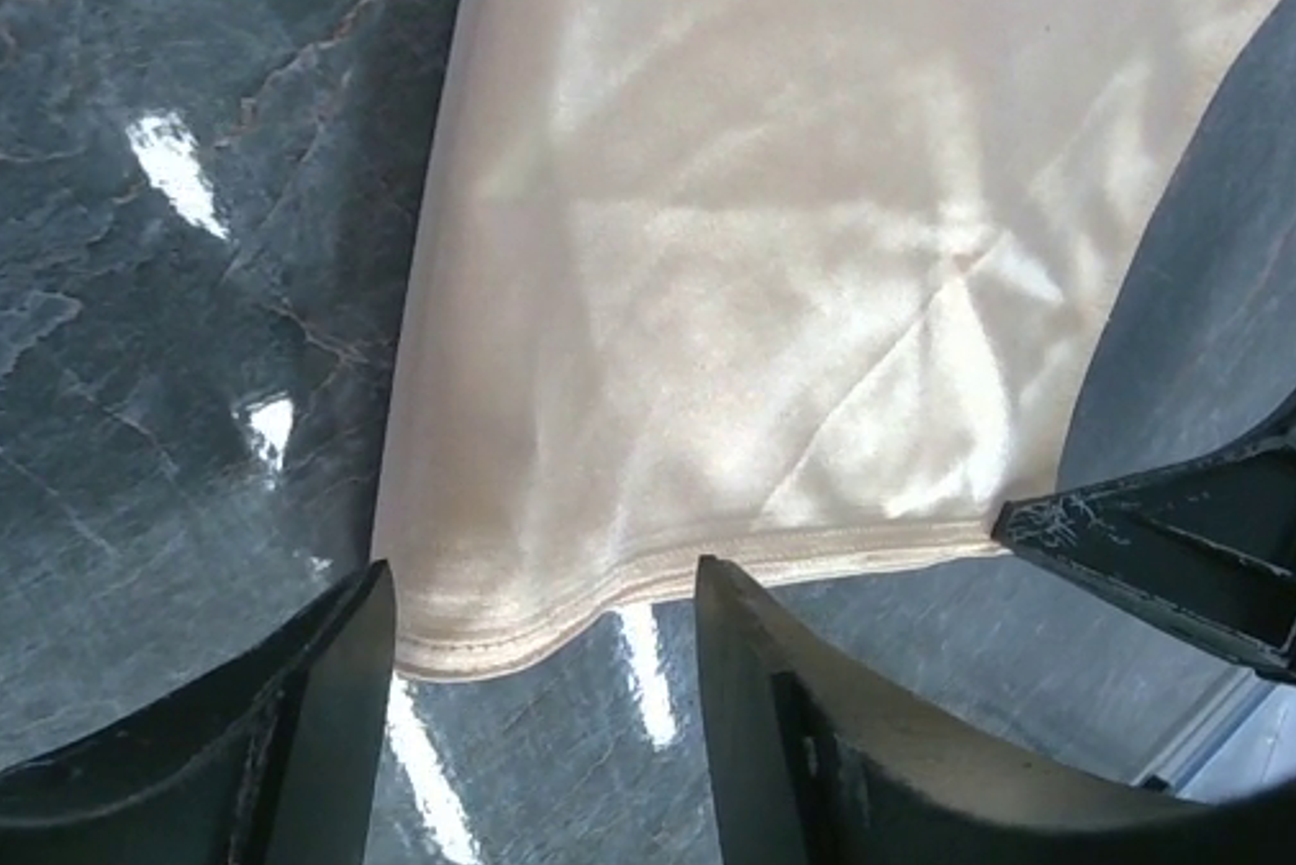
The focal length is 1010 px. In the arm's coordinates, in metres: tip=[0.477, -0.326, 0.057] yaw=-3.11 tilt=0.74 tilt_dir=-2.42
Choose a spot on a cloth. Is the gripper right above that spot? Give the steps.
Cloth: pixel (814, 132)
Going straight down, the gripper lands at: (416, 488)
Offset right in the picture ≈ 0.095 m
Offset up in the picture ≈ 0.054 m
Picture right, in the arm's axes = (cos(yaw), sin(yaw)) = (cos(-3.11), sin(-3.11)) = (-1.000, -0.032)
Picture up, in the arm's axes = (-sin(yaw), cos(yaw)) = (0.032, -1.000)
Move = offset right · picture right + offset up · picture up = 0.095 · (-1.000, -0.032) + 0.054 · (0.032, -1.000) = (-0.093, -0.057) m
Goal = tip + move = (0.477, -0.326) + (-0.093, -0.057) = (0.384, -0.383) m
Distance to move = √((-0.093)² + (-0.057)²) = 0.109 m
Lined up (within 0.02 m)? 0.109 ≥ 0.02, so no
